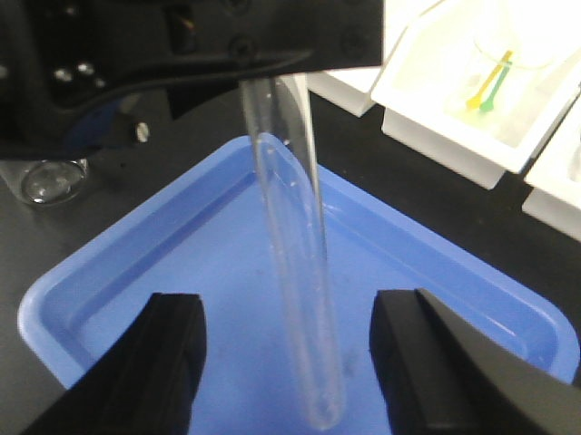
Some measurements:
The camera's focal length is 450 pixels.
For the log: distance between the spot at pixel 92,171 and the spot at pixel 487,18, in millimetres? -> 477 mm or so.
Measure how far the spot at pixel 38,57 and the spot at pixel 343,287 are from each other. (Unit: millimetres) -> Around 320 mm.
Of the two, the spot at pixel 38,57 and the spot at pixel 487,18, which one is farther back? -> Probably the spot at pixel 487,18.
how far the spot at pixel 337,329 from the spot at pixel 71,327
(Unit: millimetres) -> Close to 201 mm.
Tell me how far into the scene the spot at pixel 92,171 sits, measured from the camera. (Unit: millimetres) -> 450 mm, roughly.
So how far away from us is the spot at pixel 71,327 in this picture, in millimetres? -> It's roughly 338 mm from the lens.
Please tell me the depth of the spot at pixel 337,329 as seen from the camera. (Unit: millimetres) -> I'd estimate 353 mm.
